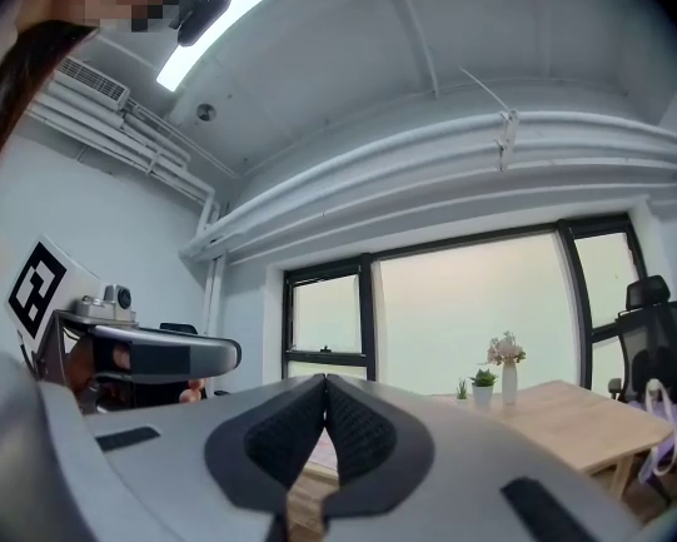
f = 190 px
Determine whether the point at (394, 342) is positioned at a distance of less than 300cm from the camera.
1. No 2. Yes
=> 2. Yes
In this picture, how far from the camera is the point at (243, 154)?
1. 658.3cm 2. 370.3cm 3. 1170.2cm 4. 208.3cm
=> 4. 208.3cm
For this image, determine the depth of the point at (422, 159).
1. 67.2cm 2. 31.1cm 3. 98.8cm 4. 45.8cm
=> 3. 98.8cm
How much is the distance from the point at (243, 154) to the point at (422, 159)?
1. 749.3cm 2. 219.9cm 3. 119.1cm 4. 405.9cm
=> 2. 219.9cm
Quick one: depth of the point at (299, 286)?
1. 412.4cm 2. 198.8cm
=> 2. 198.8cm
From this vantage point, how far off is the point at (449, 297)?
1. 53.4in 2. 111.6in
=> 1. 53.4in
